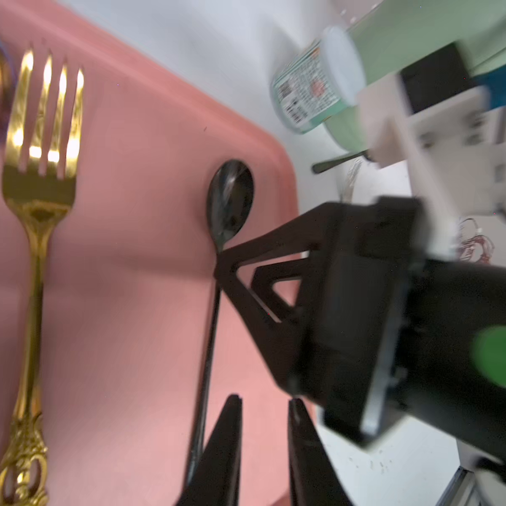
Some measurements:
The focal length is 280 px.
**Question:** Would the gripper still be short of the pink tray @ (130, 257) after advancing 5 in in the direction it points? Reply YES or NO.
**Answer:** NO.

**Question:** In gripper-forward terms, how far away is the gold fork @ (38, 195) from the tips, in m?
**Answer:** 0.062 m.

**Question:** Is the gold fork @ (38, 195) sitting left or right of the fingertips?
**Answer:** Left.

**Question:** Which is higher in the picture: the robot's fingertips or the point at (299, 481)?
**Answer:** The robot's fingertips.

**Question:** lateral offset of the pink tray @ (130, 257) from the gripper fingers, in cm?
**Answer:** Left: 7.5 cm.

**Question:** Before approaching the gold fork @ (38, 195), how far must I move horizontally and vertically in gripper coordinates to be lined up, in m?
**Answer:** Left: 0.104 m / up: 0.049 m.

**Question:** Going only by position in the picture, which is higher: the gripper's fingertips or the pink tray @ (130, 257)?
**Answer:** The pink tray @ (130, 257).

